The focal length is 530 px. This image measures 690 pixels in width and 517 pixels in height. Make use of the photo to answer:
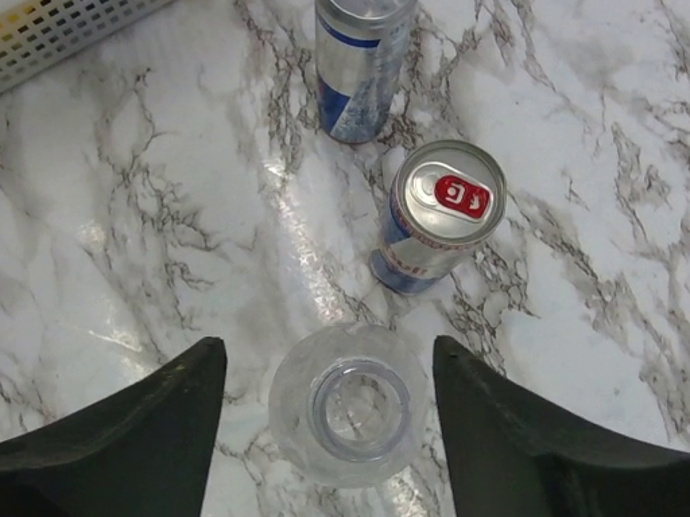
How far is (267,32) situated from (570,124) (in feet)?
0.786

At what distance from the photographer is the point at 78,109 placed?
1.265ft

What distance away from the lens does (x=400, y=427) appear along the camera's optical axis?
0.483 ft

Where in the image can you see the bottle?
[348, 405]

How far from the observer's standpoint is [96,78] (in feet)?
1.286

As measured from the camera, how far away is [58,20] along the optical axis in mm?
342

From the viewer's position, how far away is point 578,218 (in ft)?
1.257

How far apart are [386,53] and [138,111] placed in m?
0.201

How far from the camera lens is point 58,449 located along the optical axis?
75mm

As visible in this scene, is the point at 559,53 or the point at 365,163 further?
the point at 559,53

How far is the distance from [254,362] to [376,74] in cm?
19.5

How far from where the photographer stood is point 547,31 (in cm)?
41.9

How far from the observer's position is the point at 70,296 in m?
0.354

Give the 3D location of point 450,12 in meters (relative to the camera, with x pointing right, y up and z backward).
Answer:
(0.083, 0.192, -0.419)

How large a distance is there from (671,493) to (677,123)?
1.459 ft

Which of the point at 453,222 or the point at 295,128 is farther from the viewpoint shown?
the point at 295,128

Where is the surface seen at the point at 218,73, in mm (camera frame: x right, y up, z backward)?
(-93, 137, -397)

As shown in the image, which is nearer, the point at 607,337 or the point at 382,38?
the point at 382,38
